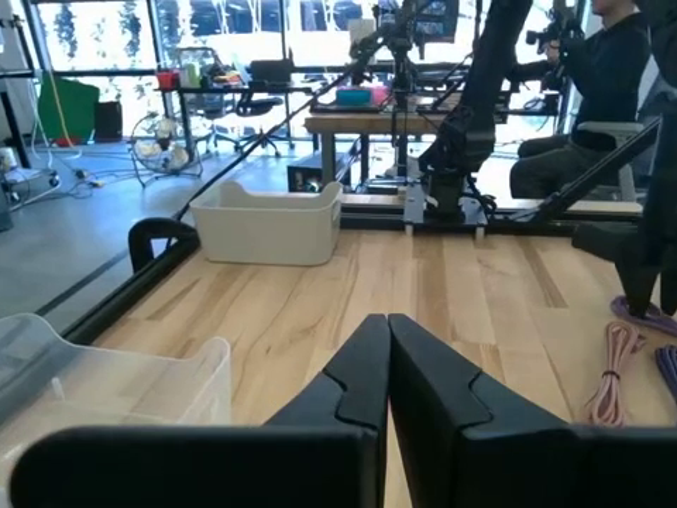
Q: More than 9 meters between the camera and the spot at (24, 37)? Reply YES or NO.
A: NO
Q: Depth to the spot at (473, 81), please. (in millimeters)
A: about 620 millimeters
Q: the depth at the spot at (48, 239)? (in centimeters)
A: about 291.8 centimeters
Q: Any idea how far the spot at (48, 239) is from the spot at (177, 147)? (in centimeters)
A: about 135.8 centimeters
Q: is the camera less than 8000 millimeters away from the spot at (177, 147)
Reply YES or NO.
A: YES
